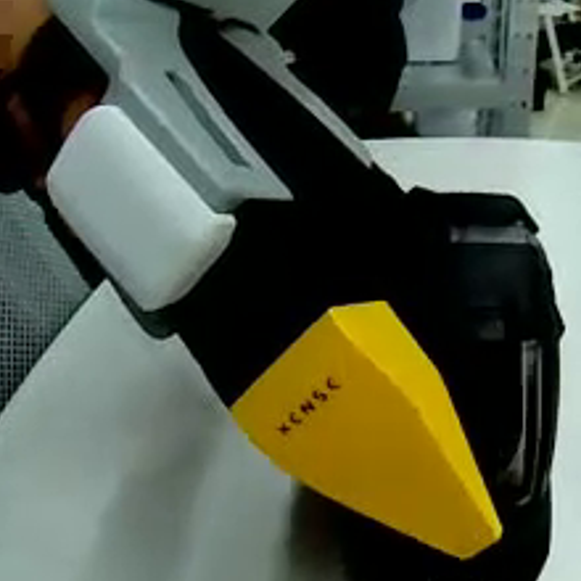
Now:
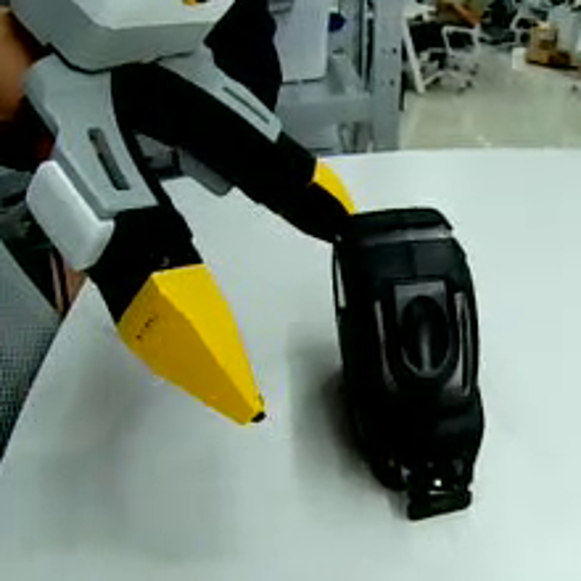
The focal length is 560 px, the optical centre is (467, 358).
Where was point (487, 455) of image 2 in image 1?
[551, 575]
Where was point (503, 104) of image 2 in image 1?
out of view
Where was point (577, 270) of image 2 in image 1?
out of view
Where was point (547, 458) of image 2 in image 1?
out of view
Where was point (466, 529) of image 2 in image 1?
out of view
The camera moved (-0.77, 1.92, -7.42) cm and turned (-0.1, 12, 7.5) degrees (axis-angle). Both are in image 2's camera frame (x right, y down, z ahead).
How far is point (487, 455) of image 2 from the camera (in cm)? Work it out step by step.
In image 1: (551, 575)
Lens distortion: too large to triangulate
Depth ~ 22.1 cm
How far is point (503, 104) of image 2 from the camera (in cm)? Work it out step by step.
In image 1: out of view, so can't triangulate
Depth ~ 334.9 cm
